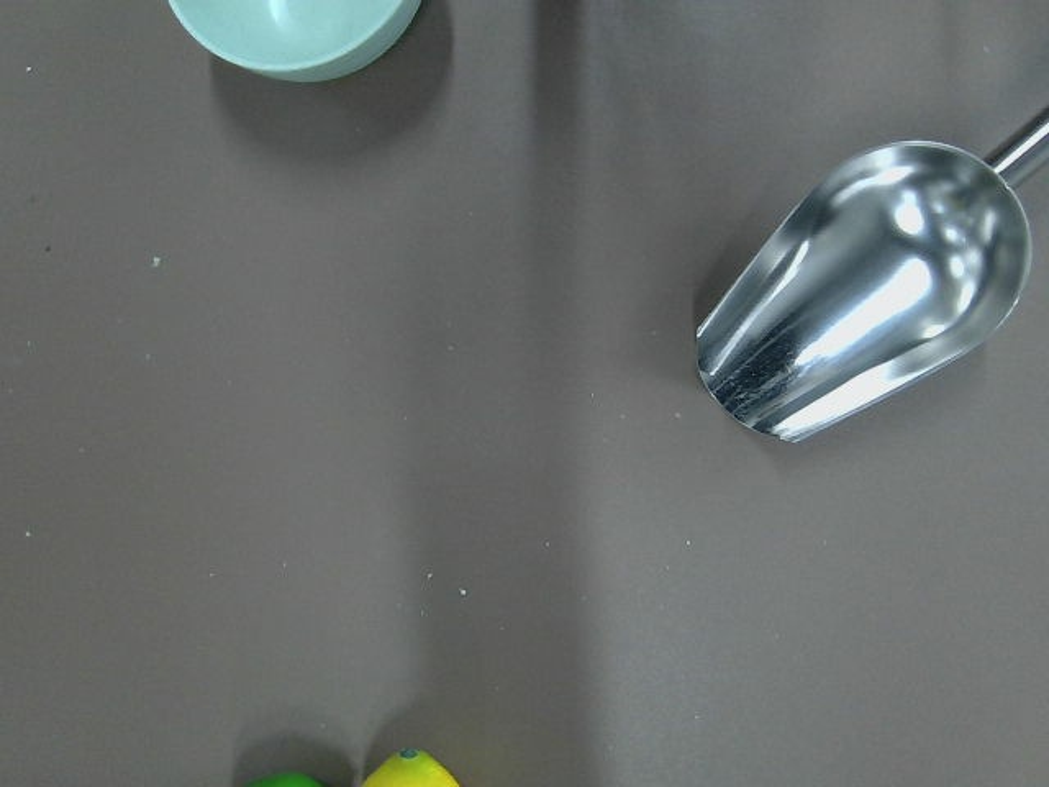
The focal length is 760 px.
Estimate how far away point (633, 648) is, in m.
0.382
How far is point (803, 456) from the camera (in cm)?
36.9
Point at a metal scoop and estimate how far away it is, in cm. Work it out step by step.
Pixel: (897, 266)
Edge pixels: (835, 171), (940, 366)
Apparent size = √((940 − 835)² + (366 − 171)²) = 221 px
Actual size ≈ 9.9 cm
Depth = focal length × actual size / apparent size = 760 × 9.9 / 221 = 34.0 cm
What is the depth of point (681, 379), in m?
0.378
